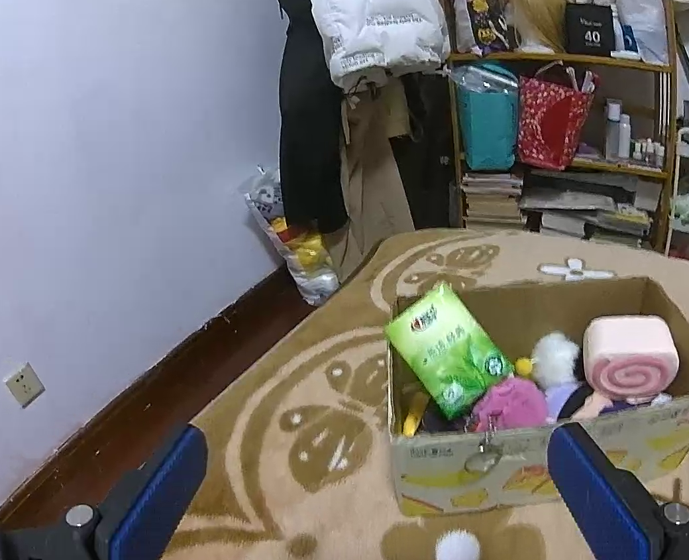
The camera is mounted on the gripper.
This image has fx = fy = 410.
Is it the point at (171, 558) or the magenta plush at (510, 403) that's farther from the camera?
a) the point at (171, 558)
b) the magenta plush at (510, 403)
a
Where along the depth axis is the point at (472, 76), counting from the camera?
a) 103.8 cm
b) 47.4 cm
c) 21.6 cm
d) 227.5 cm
a
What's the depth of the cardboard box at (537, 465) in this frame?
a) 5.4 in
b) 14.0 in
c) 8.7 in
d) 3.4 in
c
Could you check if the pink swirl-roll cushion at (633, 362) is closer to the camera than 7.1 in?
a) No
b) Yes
a
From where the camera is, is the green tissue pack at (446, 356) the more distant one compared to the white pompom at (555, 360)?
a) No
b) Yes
a
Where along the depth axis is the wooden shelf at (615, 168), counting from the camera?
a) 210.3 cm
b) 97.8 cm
b
